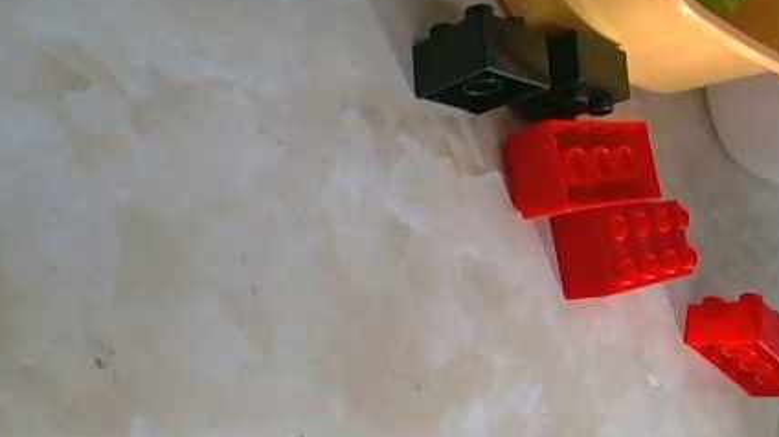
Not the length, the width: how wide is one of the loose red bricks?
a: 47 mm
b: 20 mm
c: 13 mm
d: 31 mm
d

